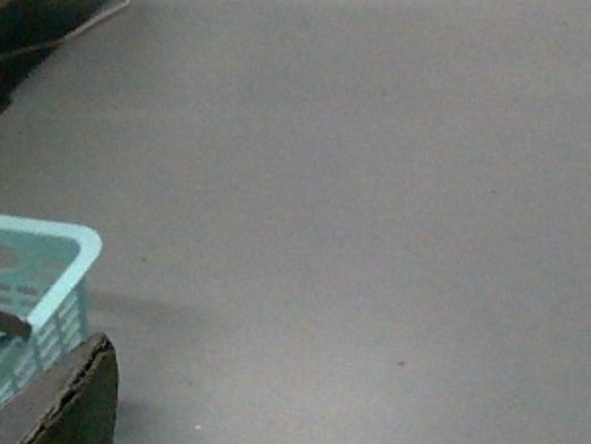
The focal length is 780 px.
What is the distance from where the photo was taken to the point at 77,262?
665 mm

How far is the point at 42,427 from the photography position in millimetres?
83

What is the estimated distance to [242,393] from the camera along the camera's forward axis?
2.629 ft

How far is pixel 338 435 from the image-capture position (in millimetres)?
750

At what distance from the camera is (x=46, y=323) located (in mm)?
624

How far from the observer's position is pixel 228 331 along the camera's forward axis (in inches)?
34.49

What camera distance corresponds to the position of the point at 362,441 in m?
0.744

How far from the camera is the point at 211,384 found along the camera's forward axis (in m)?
0.817

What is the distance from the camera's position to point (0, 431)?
82 mm
